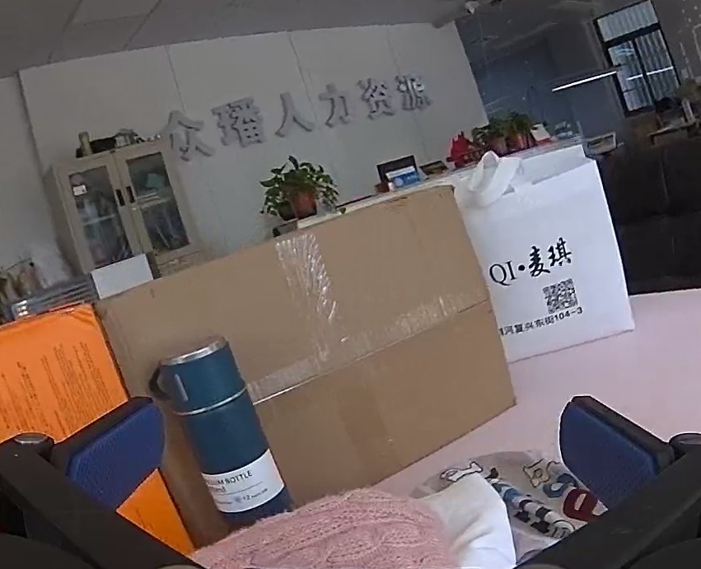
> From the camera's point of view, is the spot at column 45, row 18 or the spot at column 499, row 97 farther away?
the spot at column 499, row 97
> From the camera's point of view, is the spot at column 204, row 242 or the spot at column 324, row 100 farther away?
the spot at column 324, row 100
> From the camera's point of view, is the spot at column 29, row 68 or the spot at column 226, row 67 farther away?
the spot at column 226, row 67
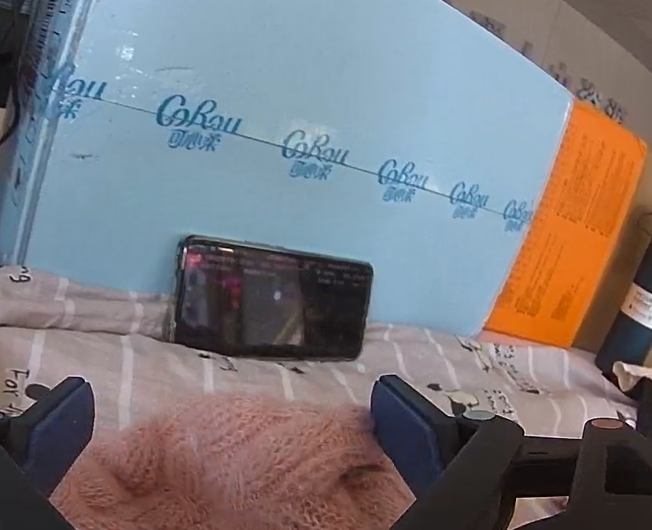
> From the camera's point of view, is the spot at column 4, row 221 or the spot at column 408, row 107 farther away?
the spot at column 408, row 107
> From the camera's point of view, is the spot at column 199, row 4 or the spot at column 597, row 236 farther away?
the spot at column 597, row 236
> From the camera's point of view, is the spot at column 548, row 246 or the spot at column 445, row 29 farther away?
the spot at column 548, row 246
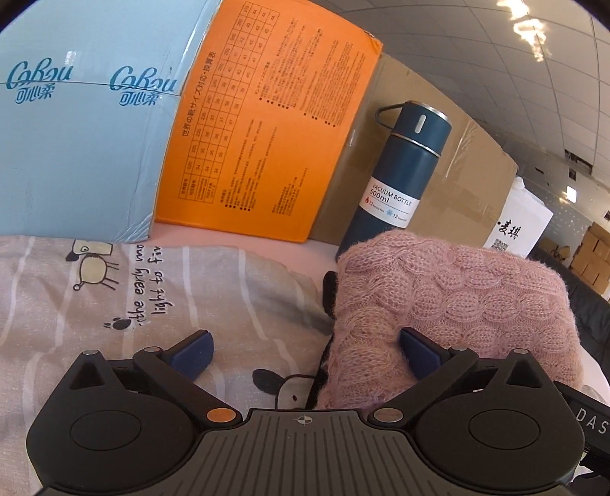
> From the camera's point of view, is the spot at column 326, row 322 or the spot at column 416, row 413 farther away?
the spot at column 326, row 322
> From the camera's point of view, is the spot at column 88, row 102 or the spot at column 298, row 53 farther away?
the spot at column 298, row 53
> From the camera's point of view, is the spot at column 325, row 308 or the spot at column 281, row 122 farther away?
the spot at column 281, row 122
